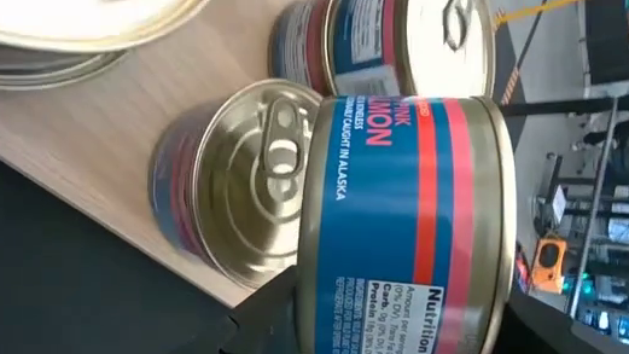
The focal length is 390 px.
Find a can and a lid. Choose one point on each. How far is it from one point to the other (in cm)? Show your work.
Can: pixel (406, 249), depth ≈ 8.0 cm
Lid: pixel (70, 24), depth ≈ 6.8 cm
Offset across the image ≈ 7.3 cm
Depth offset = 8.0 - 6.8 = 1.2 cm
Total distance = √(offset across the image² + depth offset²) = √(7.3² + 1.2²) = 7.4 cm
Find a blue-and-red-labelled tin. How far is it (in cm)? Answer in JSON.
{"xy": [412, 42], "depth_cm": 14.8}
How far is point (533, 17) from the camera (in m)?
3.270
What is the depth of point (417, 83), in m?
0.153
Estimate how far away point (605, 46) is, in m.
4.201
